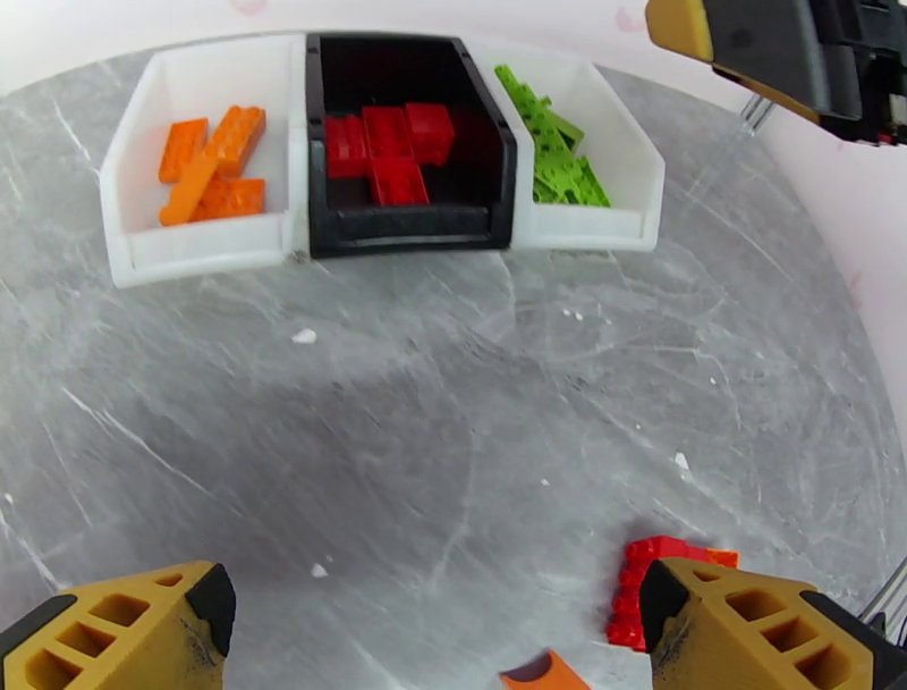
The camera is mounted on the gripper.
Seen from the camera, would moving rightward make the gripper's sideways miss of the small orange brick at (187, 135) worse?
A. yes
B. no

A.

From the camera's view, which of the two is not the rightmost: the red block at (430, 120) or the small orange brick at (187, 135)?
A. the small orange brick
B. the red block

A.

